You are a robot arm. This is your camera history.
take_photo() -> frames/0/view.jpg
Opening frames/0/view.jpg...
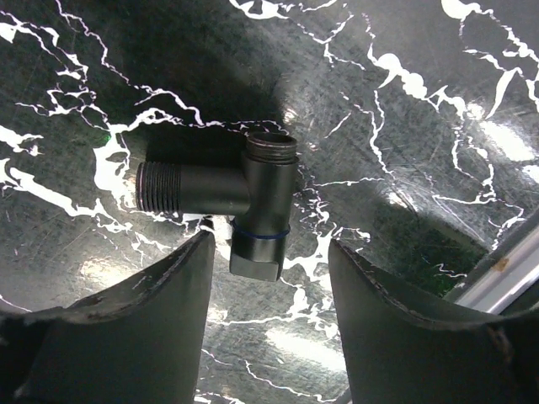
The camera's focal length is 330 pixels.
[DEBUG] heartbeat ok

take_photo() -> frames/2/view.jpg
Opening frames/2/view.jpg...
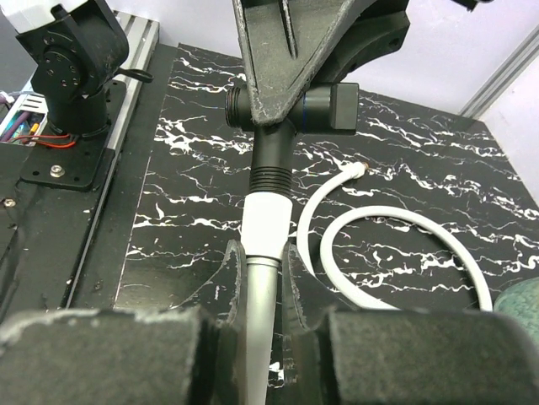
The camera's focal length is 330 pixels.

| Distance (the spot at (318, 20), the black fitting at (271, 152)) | 0.068 meters |
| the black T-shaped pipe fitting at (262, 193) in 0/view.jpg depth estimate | 0.128 meters |
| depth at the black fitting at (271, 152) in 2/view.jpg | 0.147 meters |
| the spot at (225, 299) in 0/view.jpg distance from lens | 0.179 meters |
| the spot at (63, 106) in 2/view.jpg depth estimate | 0.352 meters |
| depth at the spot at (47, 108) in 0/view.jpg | 0.122 meters |
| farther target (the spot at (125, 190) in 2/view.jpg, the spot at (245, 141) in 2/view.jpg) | the spot at (245, 141) in 2/view.jpg |
